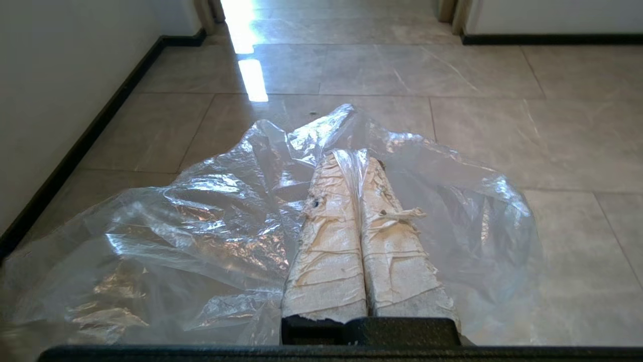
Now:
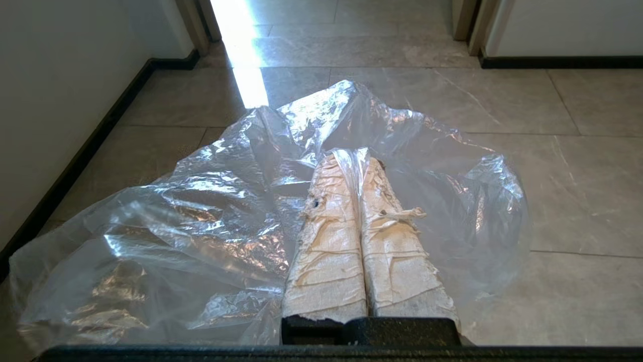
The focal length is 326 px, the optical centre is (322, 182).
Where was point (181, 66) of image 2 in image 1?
[189, 43]
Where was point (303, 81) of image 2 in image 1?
[302, 56]
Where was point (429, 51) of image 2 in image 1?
[416, 30]
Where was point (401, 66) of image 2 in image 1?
[390, 43]
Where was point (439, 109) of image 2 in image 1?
[423, 78]
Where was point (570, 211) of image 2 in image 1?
[533, 157]
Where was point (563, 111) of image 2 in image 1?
[533, 80]
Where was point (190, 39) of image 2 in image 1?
[199, 19]
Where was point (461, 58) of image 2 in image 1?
[445, 36]
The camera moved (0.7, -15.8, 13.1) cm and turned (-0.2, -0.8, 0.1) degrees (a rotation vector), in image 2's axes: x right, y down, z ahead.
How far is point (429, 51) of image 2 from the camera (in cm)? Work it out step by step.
Match in image 1: (416, 30)
Lens distortion: small
Without the rotation = (416, 30) rotated by (0.2, 0.8, -0.1) degrees = (421, 28)
Disparity in y = 28 − 51 = -23 px
Pixels from centre = 28 − 182 = -154 px
Depth = (focal length × move down − pixels from centre × move ahead) ÷ disparity = (326 × (-15.8) − (-154) × 13.1) ÷ (-23) = (-5150.8 − (-2017.4)) ÷ (-23) = -3133.4 ÷ (-23) = 136.2 cm
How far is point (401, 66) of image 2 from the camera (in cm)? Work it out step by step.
Match in image 1: (390, 43)
Lens distortion: small
Without the rotation = (390, 43) rotated by (0.2, 0.8, -0.1) degrees = (395, 41)
Disparity in y = 41 − 66 = -25 px
Pixels from centre = 41 − 182 = -141 px
Depth = (focal length × move down − pixels from centre × move ahead) ÷ disparity = (326 × (-15.8) − (-141) × 13.1) ÷ (-25) = (-5150.8 − (-1847.1)) ÷ (-25) = -3303.7 ÷ (-25) = 132.1 cm
